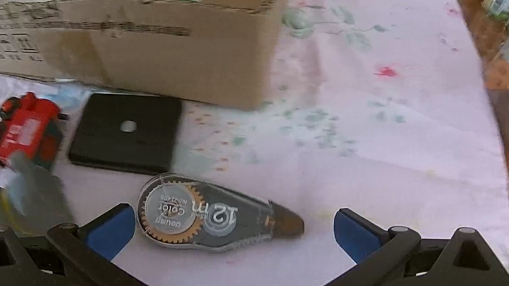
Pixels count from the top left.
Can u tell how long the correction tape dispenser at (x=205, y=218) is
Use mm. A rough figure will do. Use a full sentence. Taking its longest dimension, the correction tape dispenser at (x=205, y=218) measures about 83 mm.
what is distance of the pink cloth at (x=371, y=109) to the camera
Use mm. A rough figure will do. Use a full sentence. The distance between the camera and the pink cloth at (x=371, y=109) comes out to 196 mm.
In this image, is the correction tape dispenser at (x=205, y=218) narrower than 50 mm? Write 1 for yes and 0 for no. 1
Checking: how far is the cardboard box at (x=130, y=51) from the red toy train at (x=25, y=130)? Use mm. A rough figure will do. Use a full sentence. As the crow flies, the cardboard box at (x=130, y=51) to the red toy train at (x=25, y=130) is 81 mm.
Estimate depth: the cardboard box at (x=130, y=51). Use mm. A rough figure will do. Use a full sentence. Looking through the camera, the cardboard box at (x=130, y=51) is about 160 mm away.
